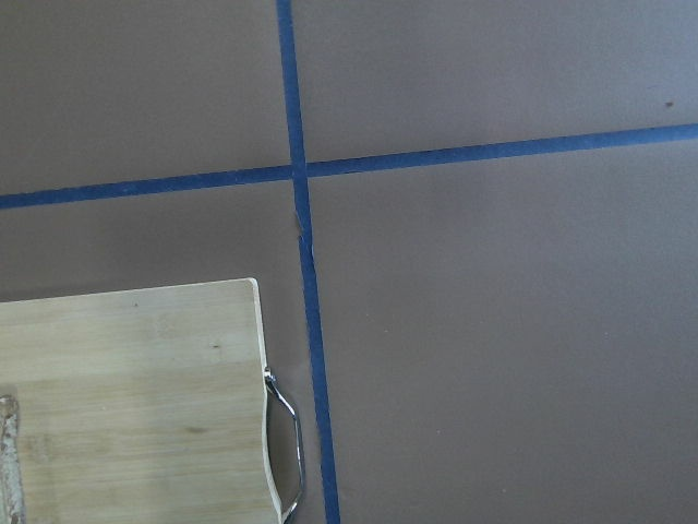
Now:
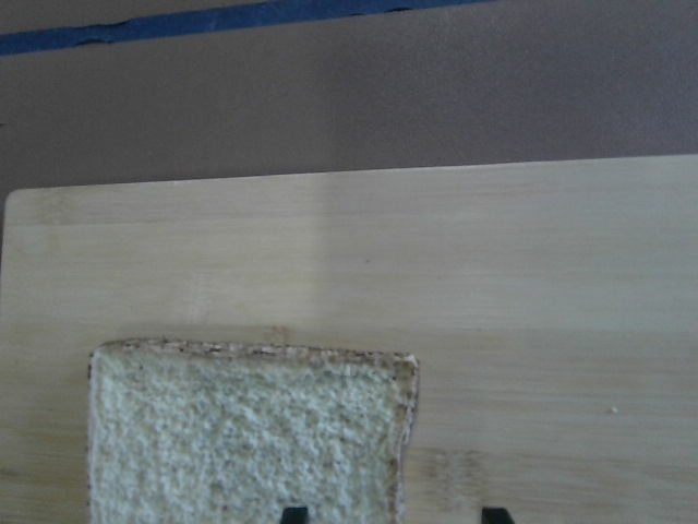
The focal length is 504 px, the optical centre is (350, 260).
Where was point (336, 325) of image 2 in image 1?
out of view
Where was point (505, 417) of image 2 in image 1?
[59, 417]
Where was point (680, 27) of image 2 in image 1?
[136, 221]
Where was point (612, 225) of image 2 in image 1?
[100, 325]
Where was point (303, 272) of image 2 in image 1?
out of view
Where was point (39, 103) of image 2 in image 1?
out of view
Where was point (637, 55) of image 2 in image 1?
[118, 235]
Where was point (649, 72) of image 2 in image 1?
[123, 244]
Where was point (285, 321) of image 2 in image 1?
out of view
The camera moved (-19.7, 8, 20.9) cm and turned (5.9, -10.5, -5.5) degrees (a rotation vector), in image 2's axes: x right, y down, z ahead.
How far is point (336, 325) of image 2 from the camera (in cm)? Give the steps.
In image 1: out of view, so can't triangulate
Depth by eye ≈ 17.4 cm
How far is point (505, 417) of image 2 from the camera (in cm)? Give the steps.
In image 1: (59, 417)
Lens distortion: small
With the camera's turn undone = (59, 417) rotated by (-5.9, 10.5, 5.5) degrees = (149, 436)
Parallax in x = 149 - 505 = -356 px
Pixels from centre = 149 - 350 = -201 px
Depth = (focal length × move right - pixels from centre × move ahead) / parallax = (504 × (-19.7) - (-201) × 20.9) / (-356) = (-9928.8 - (-4200.9)) / (-356) = -5727.9 / (-356) = 16.1 cm
